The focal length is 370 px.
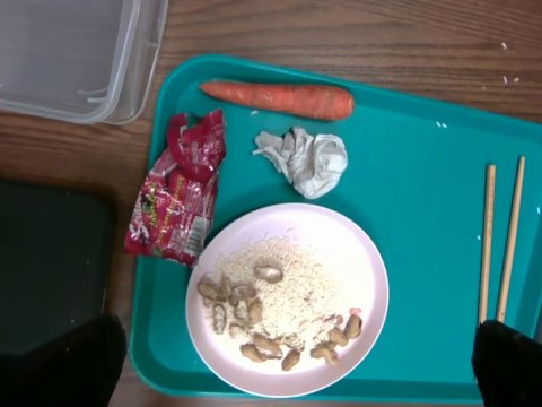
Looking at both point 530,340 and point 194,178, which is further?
point 194,178

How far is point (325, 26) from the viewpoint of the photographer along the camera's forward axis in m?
0.325

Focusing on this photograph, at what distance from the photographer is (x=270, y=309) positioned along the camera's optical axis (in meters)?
0.335

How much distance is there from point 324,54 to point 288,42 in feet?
0.112

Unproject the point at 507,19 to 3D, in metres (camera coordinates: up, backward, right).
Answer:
(0.181, -0.341, 0.233)

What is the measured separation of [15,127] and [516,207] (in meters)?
0.471

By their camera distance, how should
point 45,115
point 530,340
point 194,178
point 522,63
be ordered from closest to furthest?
1. point 530,340
2. point 45,115
3. point 194,178
4. point 522,63

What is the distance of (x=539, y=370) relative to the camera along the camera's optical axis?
0.067m

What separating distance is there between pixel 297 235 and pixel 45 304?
8.71 inches

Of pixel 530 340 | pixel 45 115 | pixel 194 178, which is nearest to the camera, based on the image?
pixel 530 340

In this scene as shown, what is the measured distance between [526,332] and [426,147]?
0.235 m

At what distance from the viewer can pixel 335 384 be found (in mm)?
366

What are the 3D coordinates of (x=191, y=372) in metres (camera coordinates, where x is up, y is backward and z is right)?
(-0.160, -0.352, -0.074)

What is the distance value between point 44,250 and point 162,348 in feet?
0.434

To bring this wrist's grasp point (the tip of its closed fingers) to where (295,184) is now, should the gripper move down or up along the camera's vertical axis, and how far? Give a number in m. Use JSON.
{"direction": "up", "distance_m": 0.050}

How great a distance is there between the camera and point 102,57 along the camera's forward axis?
310 millimetres

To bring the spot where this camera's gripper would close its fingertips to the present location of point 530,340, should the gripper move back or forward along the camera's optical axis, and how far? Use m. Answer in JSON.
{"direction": "back", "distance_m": 0.021}

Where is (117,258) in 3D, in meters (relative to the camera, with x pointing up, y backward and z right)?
(-0.048, -0.333, -0.133)

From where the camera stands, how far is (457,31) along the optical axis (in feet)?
1.106

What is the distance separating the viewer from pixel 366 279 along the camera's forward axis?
351mm

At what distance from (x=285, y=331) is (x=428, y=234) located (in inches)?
6.75

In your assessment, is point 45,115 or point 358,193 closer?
point 45,115

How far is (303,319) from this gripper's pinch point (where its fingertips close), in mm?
258

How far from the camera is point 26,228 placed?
0.313m

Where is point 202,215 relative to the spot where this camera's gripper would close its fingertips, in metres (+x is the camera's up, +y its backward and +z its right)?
(0.024, -0.216, -0.063)

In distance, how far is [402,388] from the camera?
14.65 inches
